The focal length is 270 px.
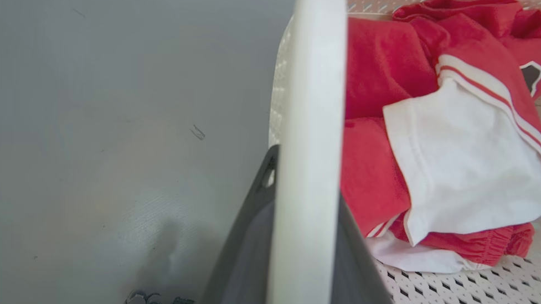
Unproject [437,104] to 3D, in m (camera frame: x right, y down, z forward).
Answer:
(0.081, -0.023, 0.126)

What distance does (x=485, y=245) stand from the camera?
0.556 ft

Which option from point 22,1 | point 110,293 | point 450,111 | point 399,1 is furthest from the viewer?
point 110,293

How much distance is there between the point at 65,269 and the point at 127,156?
6.36 inches

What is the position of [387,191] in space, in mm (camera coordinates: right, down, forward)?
(60, 20, 138)

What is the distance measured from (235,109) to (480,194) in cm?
28.4

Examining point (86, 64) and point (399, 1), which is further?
point (86, 64)

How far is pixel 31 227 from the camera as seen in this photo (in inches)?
12.80

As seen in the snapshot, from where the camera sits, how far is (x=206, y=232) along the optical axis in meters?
0.38

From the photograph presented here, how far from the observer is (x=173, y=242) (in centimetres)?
37.5

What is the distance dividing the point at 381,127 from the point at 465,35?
0.07 meters

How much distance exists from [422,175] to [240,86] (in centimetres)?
27.1

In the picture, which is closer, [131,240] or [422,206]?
[422,206]

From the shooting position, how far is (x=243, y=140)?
0.37 metres

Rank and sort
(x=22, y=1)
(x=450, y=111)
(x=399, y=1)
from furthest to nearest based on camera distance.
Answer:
(x=22, y=1) > (x=399, y=1) > (x=450, y=111)

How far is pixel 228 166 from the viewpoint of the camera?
1.216 ft

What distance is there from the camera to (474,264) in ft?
0.59

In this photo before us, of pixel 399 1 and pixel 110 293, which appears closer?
pixel 399 1

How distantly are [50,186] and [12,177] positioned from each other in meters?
0.04

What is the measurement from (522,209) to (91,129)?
41.0 centimetres

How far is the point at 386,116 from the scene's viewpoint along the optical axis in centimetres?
13.1

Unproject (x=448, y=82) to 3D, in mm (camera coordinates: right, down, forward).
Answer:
(86, -34, 125)

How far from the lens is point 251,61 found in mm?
353
